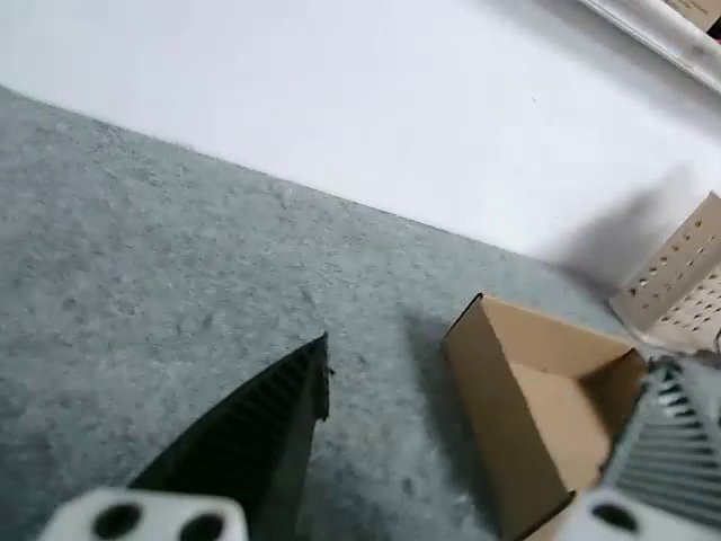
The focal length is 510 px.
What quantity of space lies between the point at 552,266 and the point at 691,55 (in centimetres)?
24.2

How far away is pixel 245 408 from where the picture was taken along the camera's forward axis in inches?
3.91

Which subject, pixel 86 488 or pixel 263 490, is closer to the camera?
pixel 263 490

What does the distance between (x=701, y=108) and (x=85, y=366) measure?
57.5cm

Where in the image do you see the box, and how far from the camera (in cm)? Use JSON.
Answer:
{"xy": [484, 405], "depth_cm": 30.0}

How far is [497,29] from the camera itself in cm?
41.7

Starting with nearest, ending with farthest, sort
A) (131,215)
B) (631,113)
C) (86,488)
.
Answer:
(86,488) → (131,215) → (631,113)

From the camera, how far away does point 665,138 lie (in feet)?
1.70

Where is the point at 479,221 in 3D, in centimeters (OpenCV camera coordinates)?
(12.6, -5.2, 53.8)

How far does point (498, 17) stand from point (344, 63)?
130 mm

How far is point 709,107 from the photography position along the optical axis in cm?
50.5

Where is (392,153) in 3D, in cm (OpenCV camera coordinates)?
(3.0, -10.7, 46.7)

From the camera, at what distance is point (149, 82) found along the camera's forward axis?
0.39 metres

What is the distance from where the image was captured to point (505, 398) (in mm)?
285

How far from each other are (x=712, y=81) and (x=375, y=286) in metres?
0.38

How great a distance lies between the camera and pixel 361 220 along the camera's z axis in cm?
45.8

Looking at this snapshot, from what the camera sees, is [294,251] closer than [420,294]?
Yes

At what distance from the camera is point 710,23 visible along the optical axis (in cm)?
43.7
